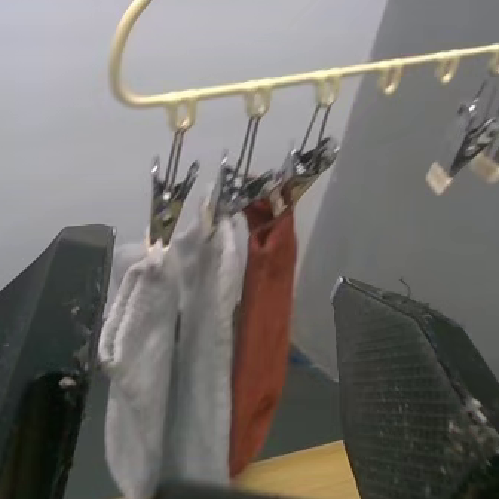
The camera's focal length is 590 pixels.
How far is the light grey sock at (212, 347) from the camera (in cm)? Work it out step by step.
Physical size ≈ 2.7 cm
Edges: (177, 346), (232, 348)
Apparent size = sqrt((232 - 177)^2 + (348 - 346)^2) = 55 px
Distance from the camera = focal length * physical size / apparent size = 590 * 2.7 / 55 = 29.0 cm
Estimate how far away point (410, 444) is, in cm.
7.5
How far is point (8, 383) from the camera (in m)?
0.064
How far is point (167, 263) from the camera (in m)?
0.264
